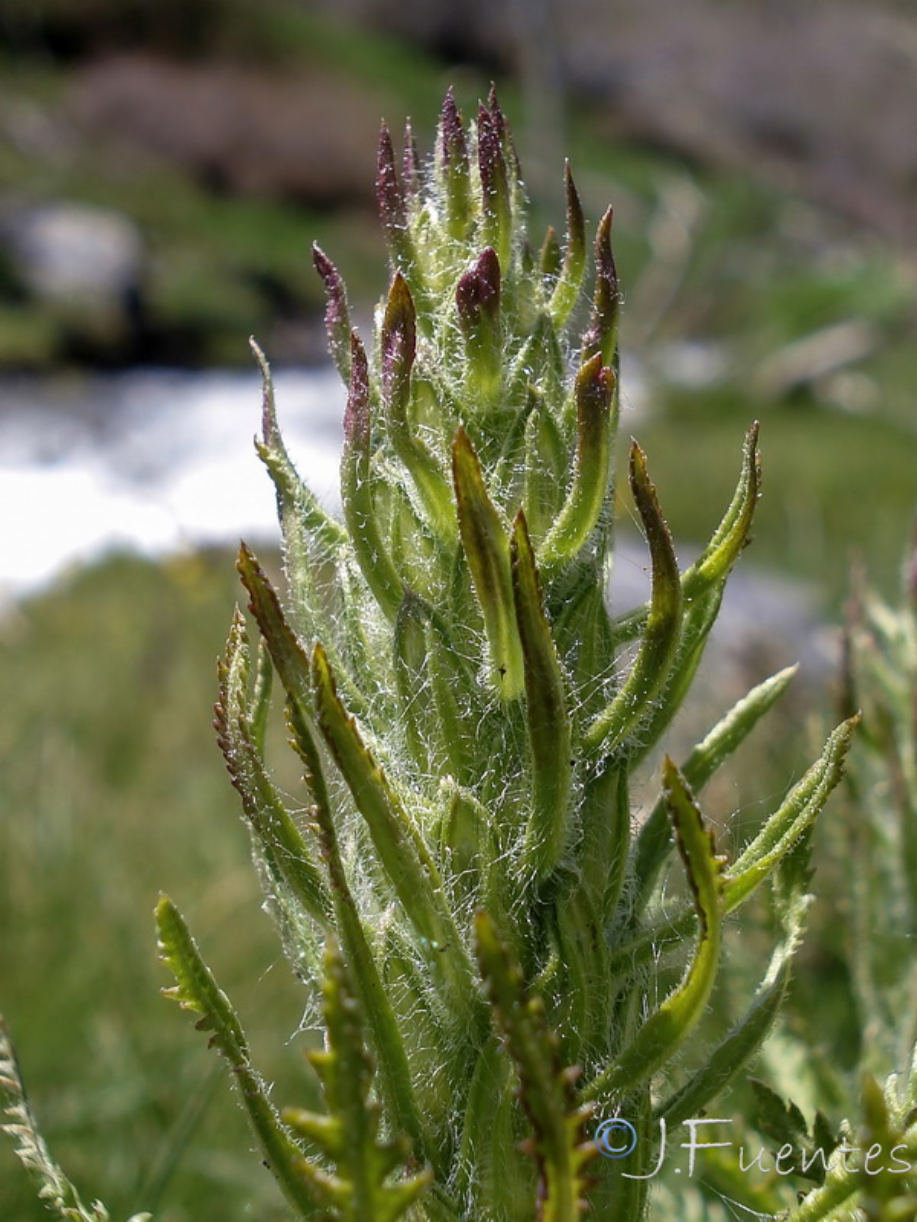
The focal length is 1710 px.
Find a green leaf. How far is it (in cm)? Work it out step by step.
Position in the image: (361, 950)
Edges: (291, 700), (422, 1149)
Span in the image = √((422 − 291)² + (1149 − 700)²) = 468 px
Real span ≈ 4.1 cm
Depth = focal length × real span ÷ span in the image = 1710 × 4.1 ÷ 468 = 15.0 cm
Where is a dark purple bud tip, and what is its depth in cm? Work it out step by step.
Position in the image: (398, 333)
Edges: (388, 393), (401, 274)
Span in the image = √((401 − 388)² + (393 − 274)²) = 120 px
Real span ≈ 1.1 cm
Depth = focal length × real span ÷ span in the image = 1710 × 1.1 ÷ 120 = 15.7 cm
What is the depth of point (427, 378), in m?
0.17
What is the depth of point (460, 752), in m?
0.16
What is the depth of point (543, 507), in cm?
16.6
